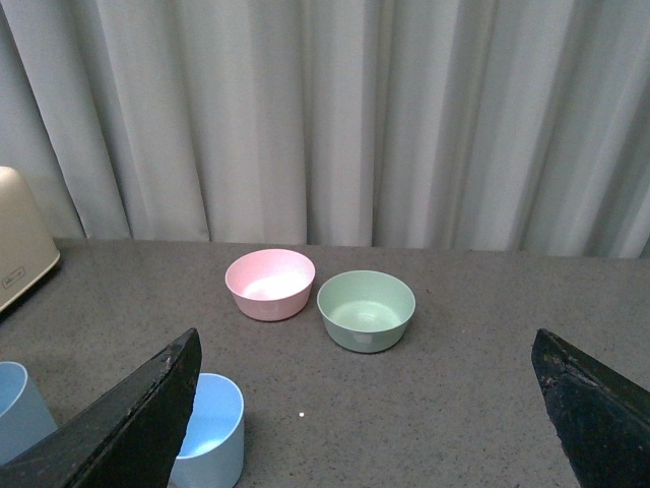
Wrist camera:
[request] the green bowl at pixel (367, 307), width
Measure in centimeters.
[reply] My estimate is 11.5 centimeters.
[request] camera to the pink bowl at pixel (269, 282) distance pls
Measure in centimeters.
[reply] Somewhere near 59.9 centimeters.
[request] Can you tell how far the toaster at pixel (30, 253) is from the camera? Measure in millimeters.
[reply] It's roughly 574 millimeters from the lens.
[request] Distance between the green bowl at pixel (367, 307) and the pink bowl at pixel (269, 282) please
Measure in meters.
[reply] 0.152 meters or so.
